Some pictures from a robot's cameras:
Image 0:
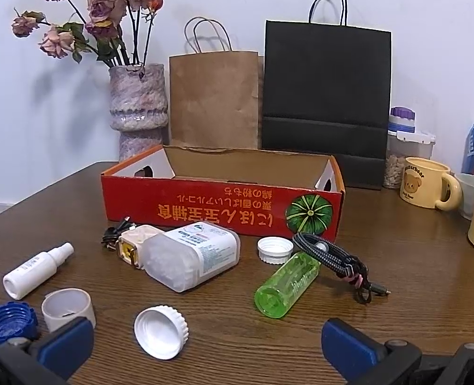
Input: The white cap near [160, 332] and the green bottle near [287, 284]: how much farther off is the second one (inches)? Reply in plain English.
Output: My estimate is 1.9 inches.
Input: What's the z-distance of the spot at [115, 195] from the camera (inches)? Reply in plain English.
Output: It's 18.8 inches away.
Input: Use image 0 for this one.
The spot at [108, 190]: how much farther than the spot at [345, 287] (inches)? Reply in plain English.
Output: The spot at [108, 190] is 5.3 inches farther back.
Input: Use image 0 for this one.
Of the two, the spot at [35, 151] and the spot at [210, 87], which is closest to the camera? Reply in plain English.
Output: Looks like the spot at [210, 87].
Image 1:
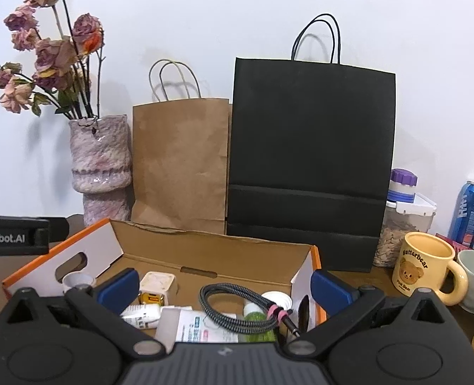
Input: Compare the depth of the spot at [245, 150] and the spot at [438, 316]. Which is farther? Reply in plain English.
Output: I'd go with the spot at [245, 150].
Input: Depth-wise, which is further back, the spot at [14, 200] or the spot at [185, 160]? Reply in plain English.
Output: My answer is the spot at [14, 200].
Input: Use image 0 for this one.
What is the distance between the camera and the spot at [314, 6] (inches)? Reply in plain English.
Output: Approximately 27.8 inches.
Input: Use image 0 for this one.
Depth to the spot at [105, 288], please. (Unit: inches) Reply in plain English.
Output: Approximately 13.0 inches.
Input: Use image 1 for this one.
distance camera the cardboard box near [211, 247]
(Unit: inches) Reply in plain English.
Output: About 14.8 inches from the camera.
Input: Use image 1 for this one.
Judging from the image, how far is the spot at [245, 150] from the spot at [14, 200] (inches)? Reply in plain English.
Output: ~34.4 inches
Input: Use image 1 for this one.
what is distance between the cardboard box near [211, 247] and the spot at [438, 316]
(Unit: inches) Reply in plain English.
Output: I'd say 13.2 inches.
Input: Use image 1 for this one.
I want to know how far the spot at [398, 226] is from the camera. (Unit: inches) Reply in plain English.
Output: About 15.1 inches.
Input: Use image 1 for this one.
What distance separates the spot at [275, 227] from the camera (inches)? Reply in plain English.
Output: It's about 16.3 inches away.
